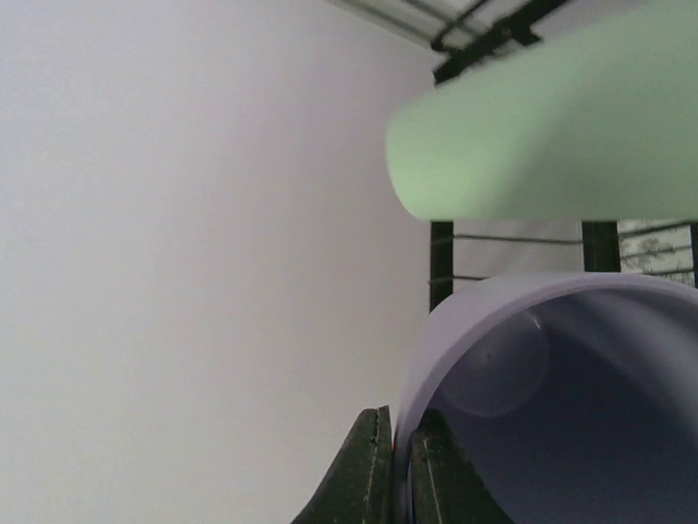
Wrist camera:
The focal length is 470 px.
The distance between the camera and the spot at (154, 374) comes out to 289 mm.
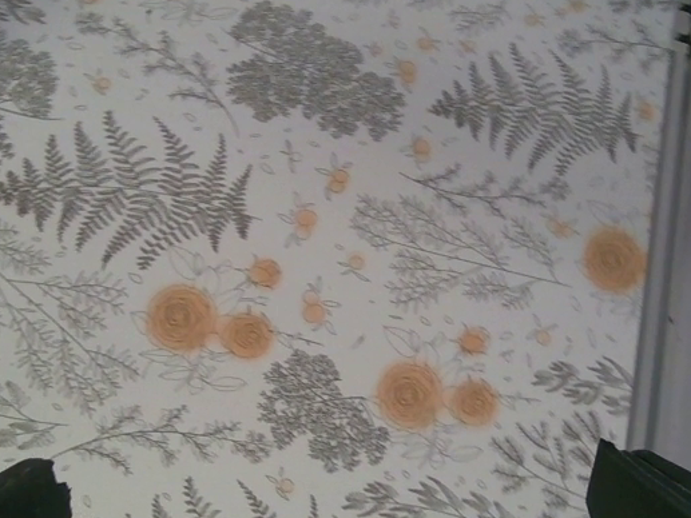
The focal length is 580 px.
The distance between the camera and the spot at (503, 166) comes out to 402 mm.
